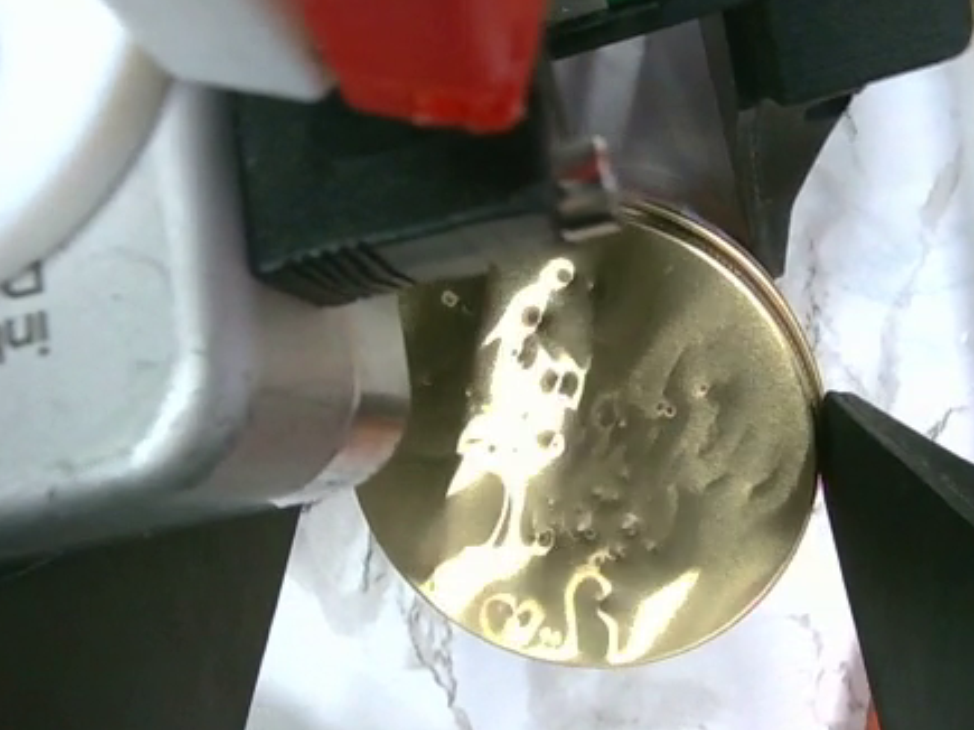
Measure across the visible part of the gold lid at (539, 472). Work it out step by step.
Actual size ≈ 7.9 cm
Edge pixels: (377, 537), (814, 364)
Apparent size = sqrt((814 - 377)^2 + (537 - 364)^2) = 470 px
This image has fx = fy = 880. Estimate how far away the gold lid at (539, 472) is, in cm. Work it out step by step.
Depth = focal length * actual size / apparent size = 880 * 7.9 / 470 = 14.8 cm
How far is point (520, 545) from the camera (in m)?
0.150
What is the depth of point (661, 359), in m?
0.138
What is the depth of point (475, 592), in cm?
15.3
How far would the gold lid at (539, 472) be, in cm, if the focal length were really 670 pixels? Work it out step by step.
Depth = focal length * actual size / apparent size = 670 * 7.9 / 470 = 11.3 cm
